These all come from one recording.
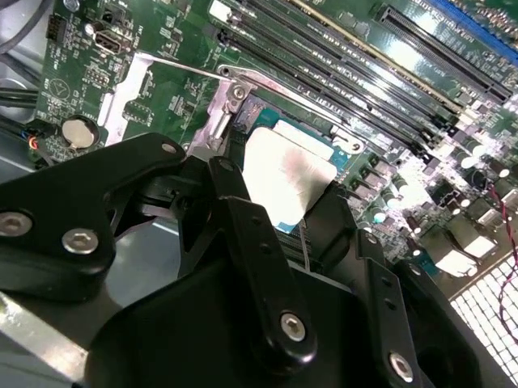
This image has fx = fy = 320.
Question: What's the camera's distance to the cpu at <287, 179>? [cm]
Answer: Approximately 14.6 centimeters.

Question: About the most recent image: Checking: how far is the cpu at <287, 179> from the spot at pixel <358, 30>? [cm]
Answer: Approximately 9.4 centimeters.

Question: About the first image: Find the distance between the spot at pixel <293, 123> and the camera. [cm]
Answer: Approximately 13.7 centimeters.

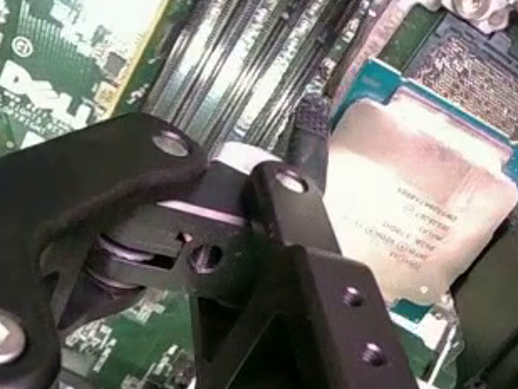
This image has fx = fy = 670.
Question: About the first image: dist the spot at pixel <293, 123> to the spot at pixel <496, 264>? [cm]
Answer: Approximately 17.7 centimeters.

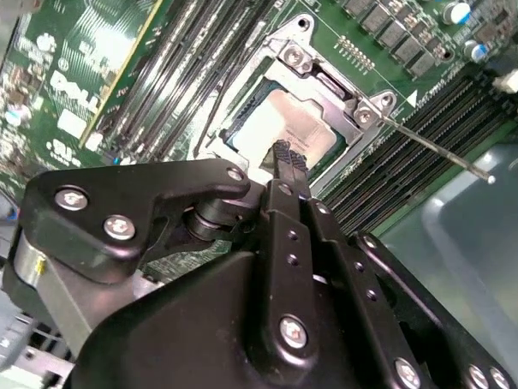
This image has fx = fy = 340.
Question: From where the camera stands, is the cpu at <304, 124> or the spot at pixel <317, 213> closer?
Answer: The spot at pixel <317, 213>.

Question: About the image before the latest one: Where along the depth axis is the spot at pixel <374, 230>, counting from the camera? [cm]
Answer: Approximately 14.5 centimeters.

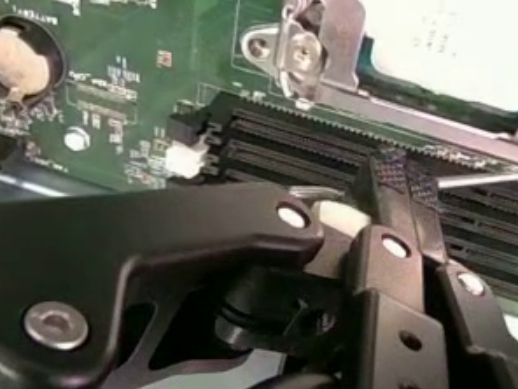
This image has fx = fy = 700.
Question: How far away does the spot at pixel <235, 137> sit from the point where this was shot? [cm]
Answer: Approximately 19.2 centimeters.

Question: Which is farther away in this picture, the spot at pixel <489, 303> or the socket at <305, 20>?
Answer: The socket at <305, 20>.

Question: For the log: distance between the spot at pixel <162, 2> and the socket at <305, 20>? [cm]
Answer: Approximately 3.9 centimeters.

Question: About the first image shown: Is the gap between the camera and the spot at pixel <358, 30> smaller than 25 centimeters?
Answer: Yes.

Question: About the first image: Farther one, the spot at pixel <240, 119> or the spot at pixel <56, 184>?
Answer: The spot at pixel <240, 119>.

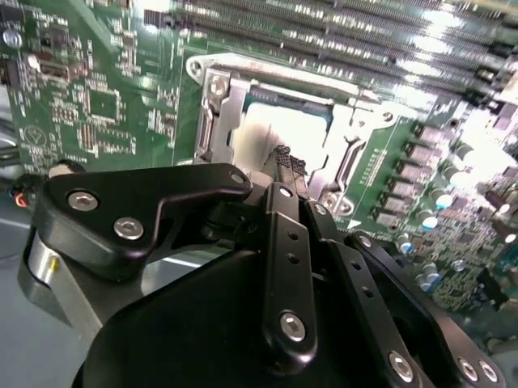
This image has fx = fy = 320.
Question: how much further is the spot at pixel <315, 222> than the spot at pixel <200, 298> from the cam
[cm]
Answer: Approximately 4.6 centimeters.

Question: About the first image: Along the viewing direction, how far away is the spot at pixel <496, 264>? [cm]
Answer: Approximately 20.9 centimeters.

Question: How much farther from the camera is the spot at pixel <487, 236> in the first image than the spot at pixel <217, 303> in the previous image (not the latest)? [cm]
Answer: 10.3 centimeters.

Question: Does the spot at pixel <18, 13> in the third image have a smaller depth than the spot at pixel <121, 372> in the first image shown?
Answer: No.

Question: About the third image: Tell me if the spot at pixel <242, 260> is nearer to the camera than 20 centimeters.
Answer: Yes.

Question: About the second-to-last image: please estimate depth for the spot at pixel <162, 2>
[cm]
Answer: Approximately 18.1 centimeters.

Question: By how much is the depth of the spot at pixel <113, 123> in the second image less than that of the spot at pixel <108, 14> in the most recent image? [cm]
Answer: 3.5 centimeters.

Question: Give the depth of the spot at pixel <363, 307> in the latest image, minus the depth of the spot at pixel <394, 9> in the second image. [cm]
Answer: -8.5 centimeters.

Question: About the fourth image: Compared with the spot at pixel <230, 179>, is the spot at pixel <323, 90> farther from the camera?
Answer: No.

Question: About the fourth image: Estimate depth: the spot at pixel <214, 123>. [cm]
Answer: Approximately 18.2 centimeters.

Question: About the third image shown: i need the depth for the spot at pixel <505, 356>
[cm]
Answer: Approximately 12.6 centimeters.

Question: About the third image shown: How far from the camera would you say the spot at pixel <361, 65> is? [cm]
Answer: Approximately 16.2 centimeters.

